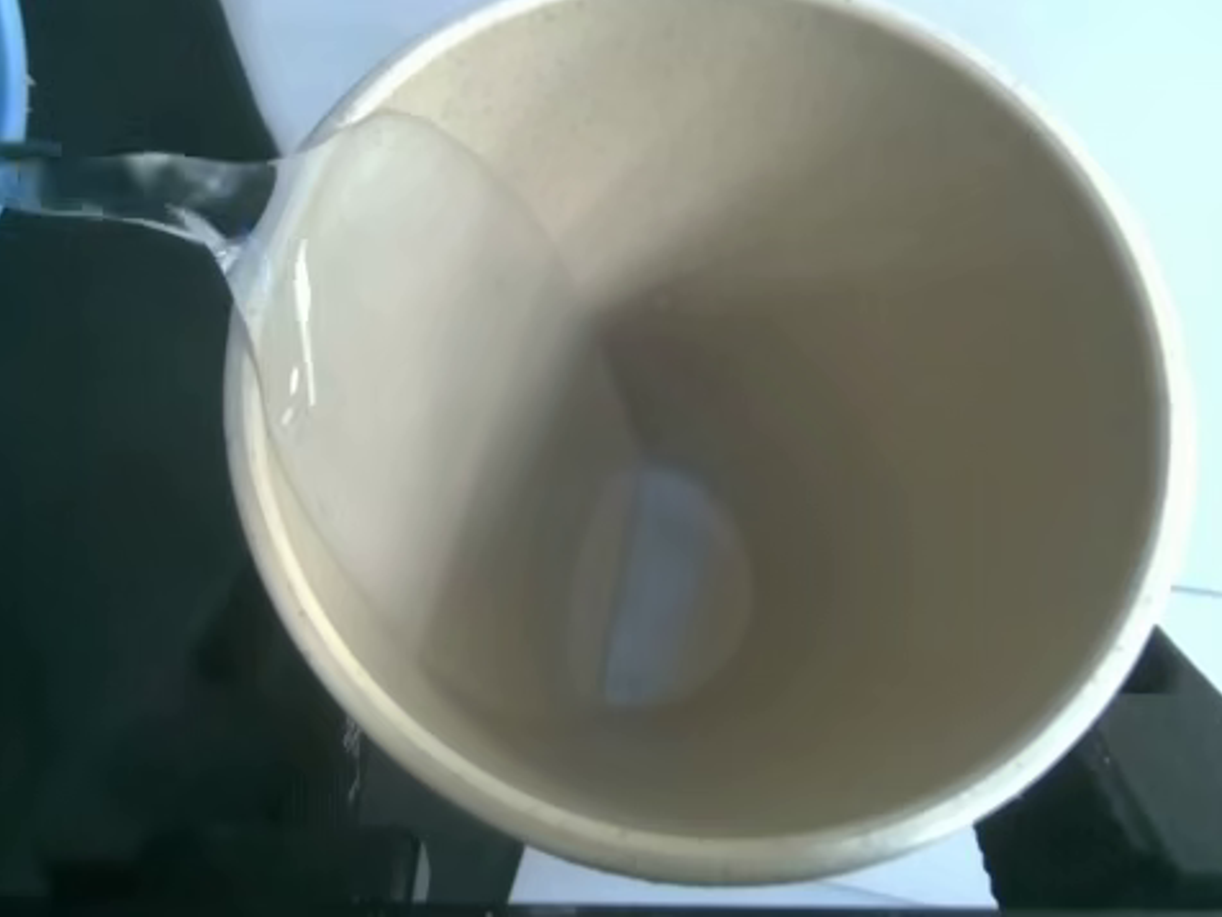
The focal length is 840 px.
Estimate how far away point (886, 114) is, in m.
0.09
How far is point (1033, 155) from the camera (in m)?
0.08
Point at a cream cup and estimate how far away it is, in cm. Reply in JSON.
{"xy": [802, 378], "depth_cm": 11.9}
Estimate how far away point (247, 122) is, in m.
0.31
